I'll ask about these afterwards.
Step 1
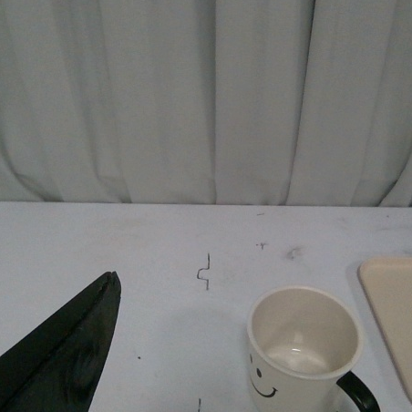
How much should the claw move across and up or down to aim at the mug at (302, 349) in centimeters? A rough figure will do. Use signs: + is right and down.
[7, 26]
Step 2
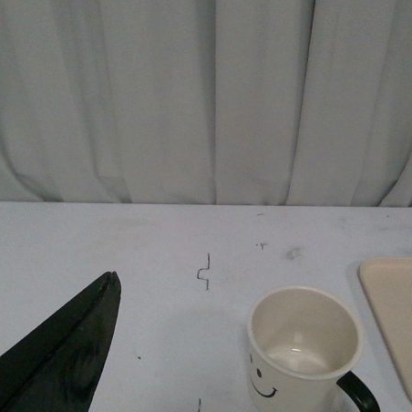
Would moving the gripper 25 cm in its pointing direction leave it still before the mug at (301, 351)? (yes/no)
No
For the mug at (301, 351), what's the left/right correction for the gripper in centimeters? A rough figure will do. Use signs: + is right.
7
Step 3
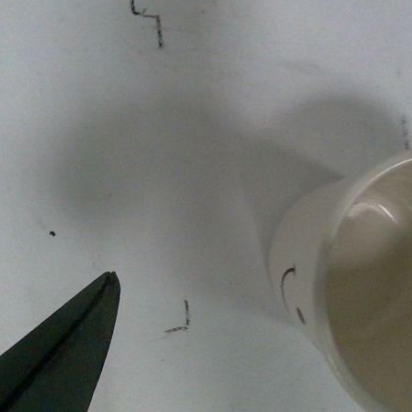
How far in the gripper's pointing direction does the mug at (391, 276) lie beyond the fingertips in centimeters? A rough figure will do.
8
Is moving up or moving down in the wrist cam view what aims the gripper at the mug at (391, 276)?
down
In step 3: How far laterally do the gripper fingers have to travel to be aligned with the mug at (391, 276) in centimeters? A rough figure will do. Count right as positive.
8
